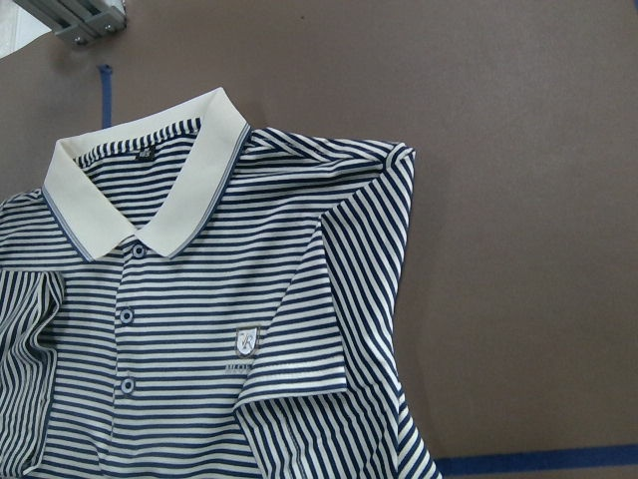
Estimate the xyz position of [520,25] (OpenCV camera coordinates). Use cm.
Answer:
(13.1, -13.8, 30.0)

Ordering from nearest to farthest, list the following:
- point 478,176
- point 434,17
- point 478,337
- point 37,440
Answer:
1. point 478,337
2. point 478,176
3. point 434,17
4. point 37,440

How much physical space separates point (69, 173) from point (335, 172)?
0.22 m

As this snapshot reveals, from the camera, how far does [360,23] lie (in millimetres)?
339

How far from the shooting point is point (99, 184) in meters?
0.38

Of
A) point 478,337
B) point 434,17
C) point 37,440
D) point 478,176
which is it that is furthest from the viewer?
point 37,440

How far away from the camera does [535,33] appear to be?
0.29 metres

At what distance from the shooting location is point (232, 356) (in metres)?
0.31

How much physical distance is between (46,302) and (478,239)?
1.073 feet

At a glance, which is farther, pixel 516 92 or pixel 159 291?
pixel 159 291

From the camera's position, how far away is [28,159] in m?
0.42

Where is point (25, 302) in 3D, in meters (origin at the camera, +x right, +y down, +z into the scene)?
(-0.237, 0.052, 0.369)

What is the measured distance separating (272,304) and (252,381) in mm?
51

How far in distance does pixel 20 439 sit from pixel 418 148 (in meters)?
0.36

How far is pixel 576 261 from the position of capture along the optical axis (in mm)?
260

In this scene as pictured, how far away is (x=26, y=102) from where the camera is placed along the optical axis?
1.428 ft

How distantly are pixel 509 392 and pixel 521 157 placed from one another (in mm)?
139

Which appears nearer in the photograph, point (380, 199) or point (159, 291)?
point (380, 199)

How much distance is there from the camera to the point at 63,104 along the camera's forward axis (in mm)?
419

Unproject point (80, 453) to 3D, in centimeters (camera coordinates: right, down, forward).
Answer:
(-17.3, 15.5, 33.1)

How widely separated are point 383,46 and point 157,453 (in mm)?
320

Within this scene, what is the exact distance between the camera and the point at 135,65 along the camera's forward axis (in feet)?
1.31

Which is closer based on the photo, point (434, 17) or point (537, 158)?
point (537, 158)
